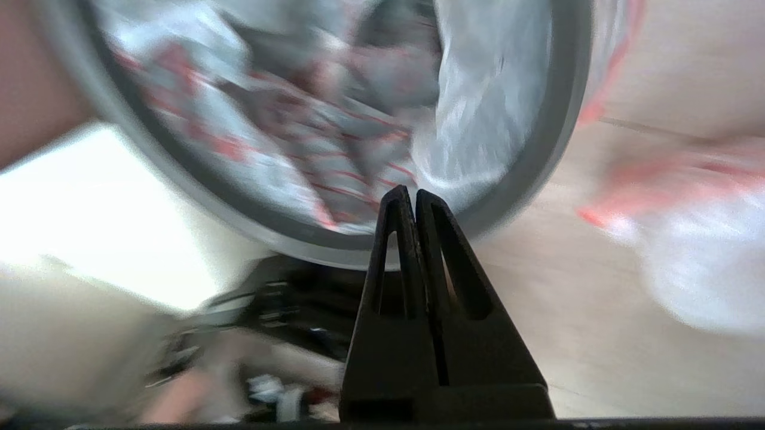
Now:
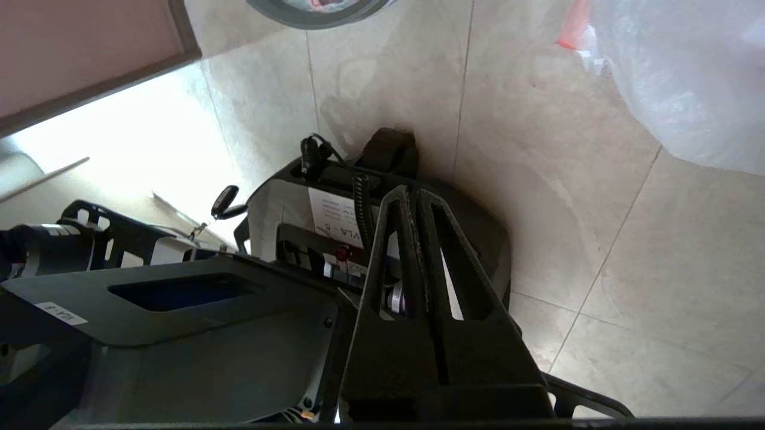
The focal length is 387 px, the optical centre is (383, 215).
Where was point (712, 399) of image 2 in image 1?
out of view
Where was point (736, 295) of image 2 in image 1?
[703, 386]
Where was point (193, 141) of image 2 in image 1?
[110, 199]
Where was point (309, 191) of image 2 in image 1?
[283, 345]
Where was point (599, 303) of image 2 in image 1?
[573, 380]
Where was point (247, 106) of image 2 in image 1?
hidden
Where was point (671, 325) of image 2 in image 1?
[638, 401]
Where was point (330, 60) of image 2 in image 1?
hidden
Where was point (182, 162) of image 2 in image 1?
[96, 215]
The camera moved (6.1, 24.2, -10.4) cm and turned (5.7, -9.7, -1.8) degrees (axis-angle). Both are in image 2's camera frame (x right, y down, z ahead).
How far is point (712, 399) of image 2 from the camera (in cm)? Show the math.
Match in image 1: out of view, so can't triangulate
Depth ~ 76.4 cm
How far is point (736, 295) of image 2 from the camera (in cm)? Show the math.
Match in image 1: (703, 386)
Lens distortion: small
Without the rotation = (703, 386) rotated by (-5.7, 9.7, 1.8) degrees = (850, 487)
Disparity in y = 487 - 295 = 192 px
Pixels from centre = 487 - 215 = 272 px
Depth = (focal length * move down - pixels from centre * move ahead) / disparity = (387 * 24.2 - 272 * (-10.4)) / 192 = (9365.4 - (-2828.8)) / 192 = 12194.2 / 192 = 63.5 cm
